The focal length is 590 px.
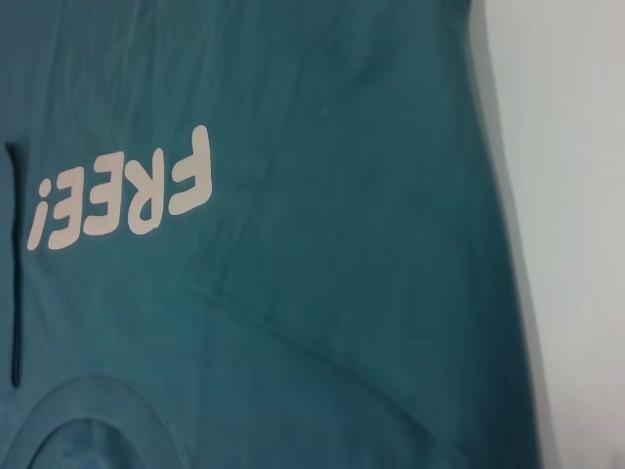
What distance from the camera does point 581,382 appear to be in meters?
0.202

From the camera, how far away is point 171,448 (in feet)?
0.987

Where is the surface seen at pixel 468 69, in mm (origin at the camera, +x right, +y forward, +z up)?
(62, 248, 69)

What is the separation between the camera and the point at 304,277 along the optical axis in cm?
27.4

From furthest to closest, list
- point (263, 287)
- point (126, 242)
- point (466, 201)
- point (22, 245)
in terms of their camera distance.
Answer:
1. point (22, 245)
2. point (126, 242)
3. point (263, 287)
4. point (466, 201)

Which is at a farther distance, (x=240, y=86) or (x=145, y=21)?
(x=145, y=21)

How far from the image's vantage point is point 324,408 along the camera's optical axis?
0.253 m

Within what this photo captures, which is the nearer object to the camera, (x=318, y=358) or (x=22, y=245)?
(x=318, y=358)

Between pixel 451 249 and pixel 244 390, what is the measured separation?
0.120m

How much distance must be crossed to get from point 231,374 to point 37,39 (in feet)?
1.136

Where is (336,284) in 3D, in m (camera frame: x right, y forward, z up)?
(0.008, 0.262, -0.021)

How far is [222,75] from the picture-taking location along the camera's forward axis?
0.337 metres

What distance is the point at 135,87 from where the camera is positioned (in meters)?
0.385

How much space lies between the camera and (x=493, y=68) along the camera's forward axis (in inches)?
9.58

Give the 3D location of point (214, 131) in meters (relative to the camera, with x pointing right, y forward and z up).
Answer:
(-0.058, 0.331, 0.059)

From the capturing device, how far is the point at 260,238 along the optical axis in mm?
294

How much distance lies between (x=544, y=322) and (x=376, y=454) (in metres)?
0.083

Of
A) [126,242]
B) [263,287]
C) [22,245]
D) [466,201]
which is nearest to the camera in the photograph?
[466,201]

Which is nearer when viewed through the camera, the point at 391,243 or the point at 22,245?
the point at 391,243

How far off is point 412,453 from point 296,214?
119mm

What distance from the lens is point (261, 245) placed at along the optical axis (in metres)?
0.293

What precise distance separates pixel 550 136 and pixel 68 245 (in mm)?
304

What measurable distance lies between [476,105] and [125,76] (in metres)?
0.249
